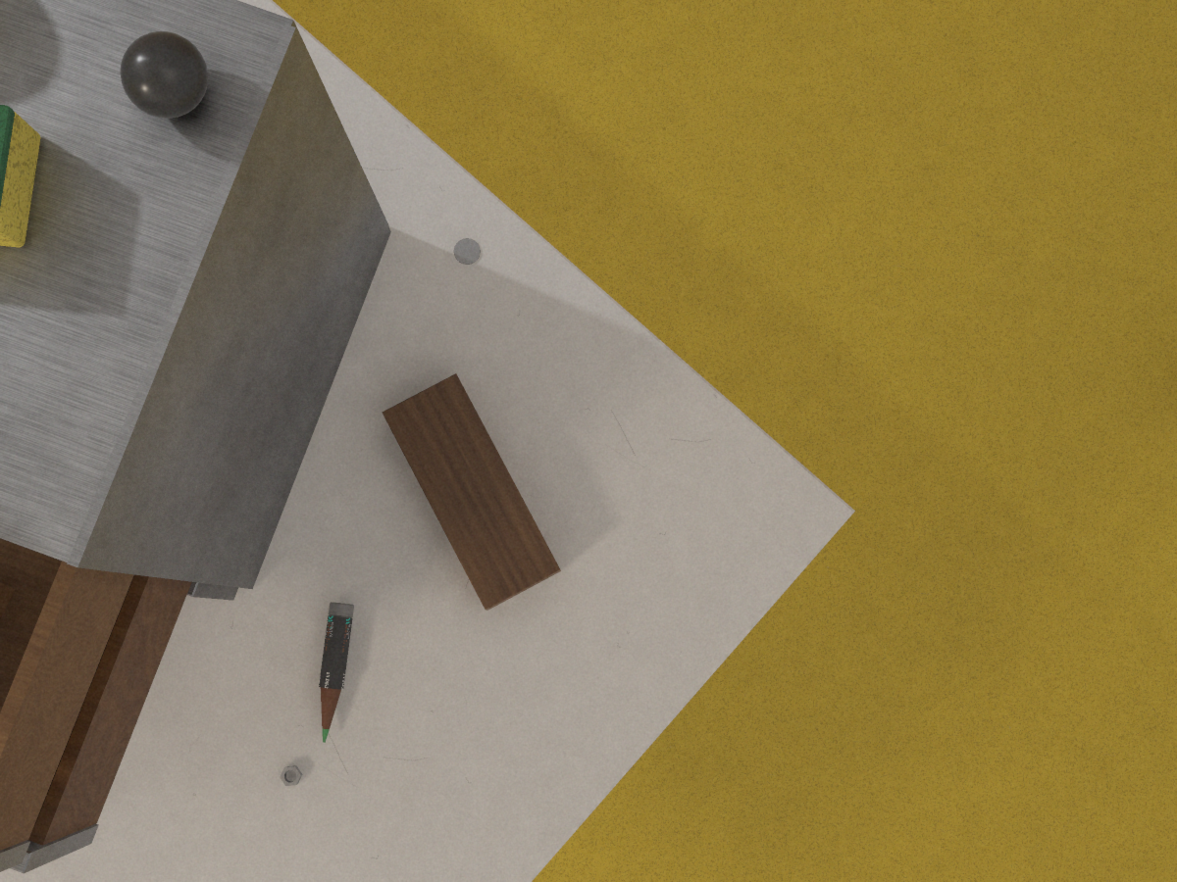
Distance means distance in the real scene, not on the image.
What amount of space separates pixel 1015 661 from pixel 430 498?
1151 millimetres

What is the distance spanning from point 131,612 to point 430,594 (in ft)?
0.872

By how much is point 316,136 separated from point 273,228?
0.060 meters

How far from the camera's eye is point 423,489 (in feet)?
3.395

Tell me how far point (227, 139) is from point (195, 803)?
0.525 meters

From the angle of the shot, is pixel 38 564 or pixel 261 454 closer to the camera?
pixel 38 564

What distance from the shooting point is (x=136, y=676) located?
0.883m

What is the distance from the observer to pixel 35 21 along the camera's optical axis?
2.362 feet

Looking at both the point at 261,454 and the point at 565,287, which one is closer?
the point at 261,454

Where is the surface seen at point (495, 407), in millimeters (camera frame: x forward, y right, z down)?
(1075, -67, -25)

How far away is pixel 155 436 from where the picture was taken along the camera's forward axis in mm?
729

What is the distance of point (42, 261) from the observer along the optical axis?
705 mm

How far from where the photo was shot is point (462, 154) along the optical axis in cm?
201.7

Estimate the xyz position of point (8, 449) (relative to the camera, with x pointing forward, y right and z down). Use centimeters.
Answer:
(69.3, -27.2, 0.4)

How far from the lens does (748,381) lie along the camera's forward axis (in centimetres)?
198.0

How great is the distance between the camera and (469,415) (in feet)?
3.417

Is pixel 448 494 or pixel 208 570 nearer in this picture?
pixel 208 570
